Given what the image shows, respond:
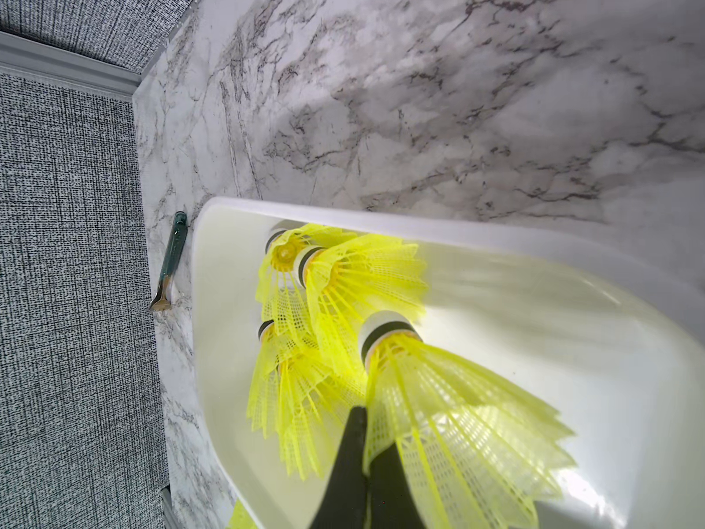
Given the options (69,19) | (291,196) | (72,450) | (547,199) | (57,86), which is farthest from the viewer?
(72,450)

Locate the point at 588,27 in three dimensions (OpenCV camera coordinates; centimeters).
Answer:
(8.3, -7.7, 9.8)

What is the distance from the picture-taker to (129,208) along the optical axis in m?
0.564

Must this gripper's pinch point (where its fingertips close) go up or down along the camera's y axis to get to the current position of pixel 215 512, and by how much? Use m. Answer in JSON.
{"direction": "down", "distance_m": 0.261}

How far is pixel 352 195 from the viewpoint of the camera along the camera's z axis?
182 mm

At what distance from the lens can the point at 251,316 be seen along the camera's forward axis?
221mm

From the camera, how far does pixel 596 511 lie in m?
0.111

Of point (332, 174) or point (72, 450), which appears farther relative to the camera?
point (72, 450)

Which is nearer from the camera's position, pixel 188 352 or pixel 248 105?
pixel 248 105

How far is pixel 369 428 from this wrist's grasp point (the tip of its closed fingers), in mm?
15

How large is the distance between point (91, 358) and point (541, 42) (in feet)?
2.373

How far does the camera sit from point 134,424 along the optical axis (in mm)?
593

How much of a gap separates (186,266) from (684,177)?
449 mm

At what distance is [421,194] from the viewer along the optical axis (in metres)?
0.149

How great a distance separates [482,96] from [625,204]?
0.067 m

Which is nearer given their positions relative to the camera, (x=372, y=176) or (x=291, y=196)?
(x=372, y=176)

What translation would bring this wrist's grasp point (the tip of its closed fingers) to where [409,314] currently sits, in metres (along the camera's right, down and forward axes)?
(0.024, -0.025, 0.055)

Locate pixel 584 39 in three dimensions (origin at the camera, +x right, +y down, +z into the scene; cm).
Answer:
(8.2, -7.4, 9.9)

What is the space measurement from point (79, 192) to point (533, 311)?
0.677 metres

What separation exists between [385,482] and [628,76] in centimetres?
13.5

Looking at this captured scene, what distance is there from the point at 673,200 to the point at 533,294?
0.163 feet

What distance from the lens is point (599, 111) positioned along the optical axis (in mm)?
98

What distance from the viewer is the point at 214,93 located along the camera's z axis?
0.299 m

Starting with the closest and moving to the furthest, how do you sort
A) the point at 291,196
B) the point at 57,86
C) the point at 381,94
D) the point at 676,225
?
1. the point at 676,225
2. the point at 381,94
3. the point at 291,196
4. the point at 57,86

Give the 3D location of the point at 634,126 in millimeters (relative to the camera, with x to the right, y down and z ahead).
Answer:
(93, -42, 92)

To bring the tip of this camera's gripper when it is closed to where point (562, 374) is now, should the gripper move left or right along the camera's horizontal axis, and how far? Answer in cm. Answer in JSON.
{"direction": "right", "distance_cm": 7.8}

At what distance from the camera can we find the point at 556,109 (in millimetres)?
106
